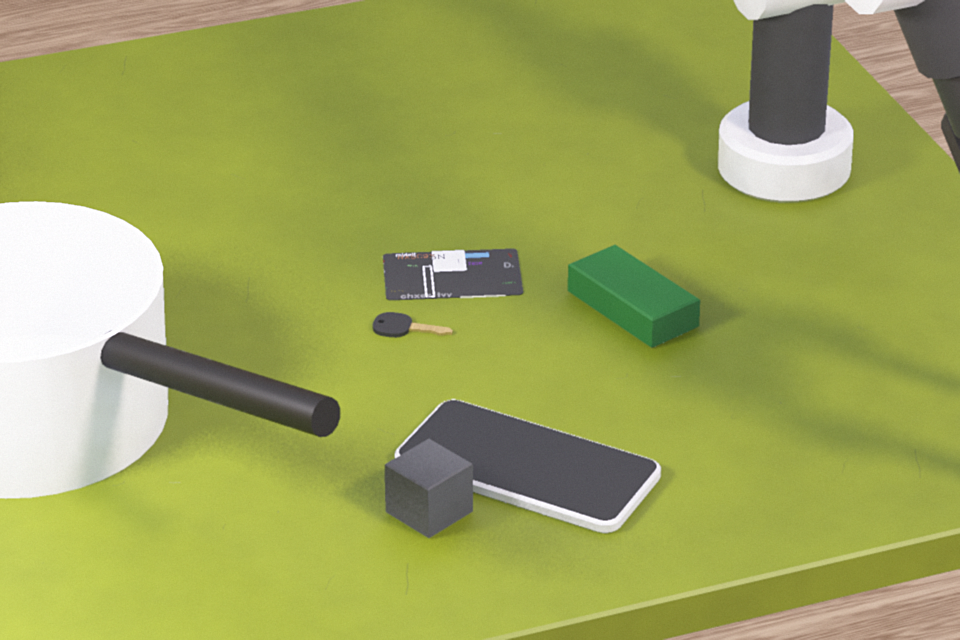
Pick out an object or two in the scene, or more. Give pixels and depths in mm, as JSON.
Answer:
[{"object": "phone", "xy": [540, 465], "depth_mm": 1759}, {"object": "card", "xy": [452, 274], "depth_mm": 1942}]

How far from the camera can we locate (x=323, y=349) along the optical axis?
1873mm

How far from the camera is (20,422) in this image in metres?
1.719

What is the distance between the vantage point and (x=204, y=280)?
1.939 meters

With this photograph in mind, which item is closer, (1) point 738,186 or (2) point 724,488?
(2) point 724,488

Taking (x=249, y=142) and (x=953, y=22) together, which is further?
(x=249, y=142)

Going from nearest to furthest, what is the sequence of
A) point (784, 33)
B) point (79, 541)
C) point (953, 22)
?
1. point (953, 22)
2. point (79, 541)
3. point (784, 33)

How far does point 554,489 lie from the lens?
1740 mm

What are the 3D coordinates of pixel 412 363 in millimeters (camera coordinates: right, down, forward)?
(-41, 26, 1860)

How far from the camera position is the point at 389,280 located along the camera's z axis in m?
1.936

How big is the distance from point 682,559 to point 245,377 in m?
0.263

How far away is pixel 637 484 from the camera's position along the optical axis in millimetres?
1743

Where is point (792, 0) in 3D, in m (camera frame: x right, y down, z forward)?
(0.197, -0.201, 1.938)

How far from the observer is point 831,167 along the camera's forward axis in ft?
6.581

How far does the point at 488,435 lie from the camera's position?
1.784 m

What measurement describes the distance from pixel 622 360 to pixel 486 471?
5.88 inches

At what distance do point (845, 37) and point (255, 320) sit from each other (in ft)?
7.238

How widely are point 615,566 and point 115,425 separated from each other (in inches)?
11.71
